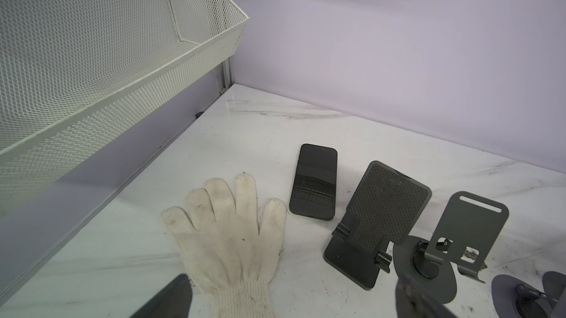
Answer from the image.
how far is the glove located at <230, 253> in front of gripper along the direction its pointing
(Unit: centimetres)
13.0 cm
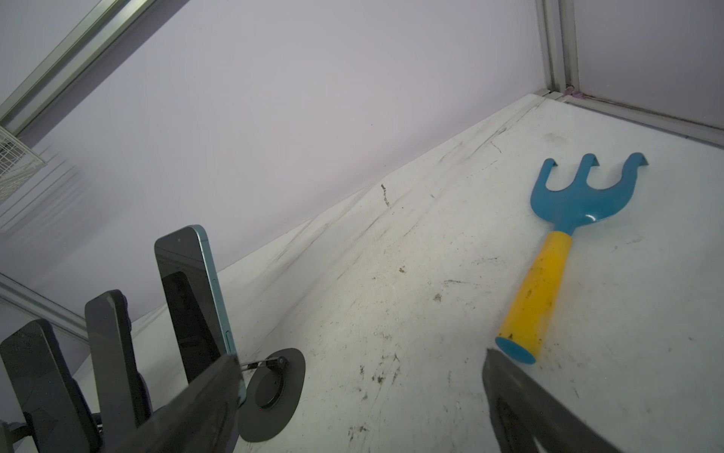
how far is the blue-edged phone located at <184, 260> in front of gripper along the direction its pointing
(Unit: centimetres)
11.7 cm
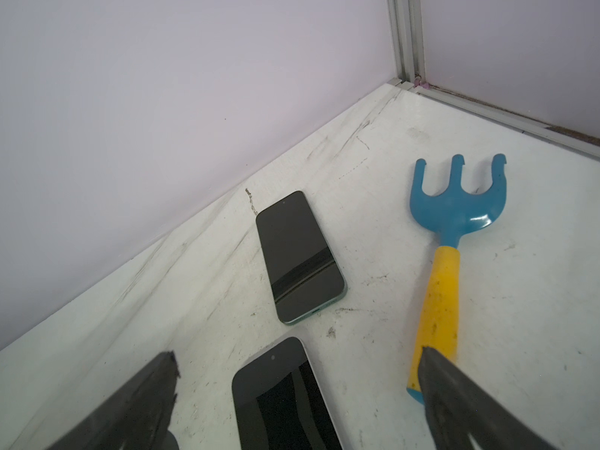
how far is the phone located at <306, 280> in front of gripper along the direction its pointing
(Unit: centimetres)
13.5 cm
